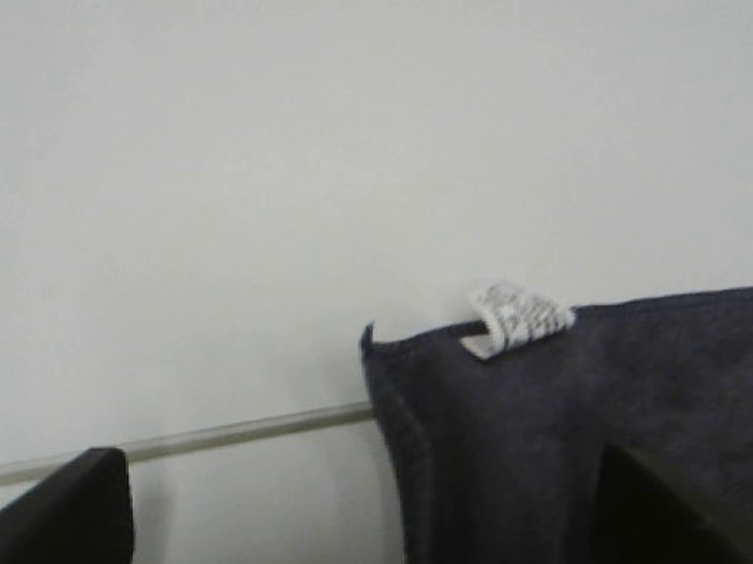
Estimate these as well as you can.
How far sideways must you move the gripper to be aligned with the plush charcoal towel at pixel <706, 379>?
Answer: 9.4 centimeters to the right
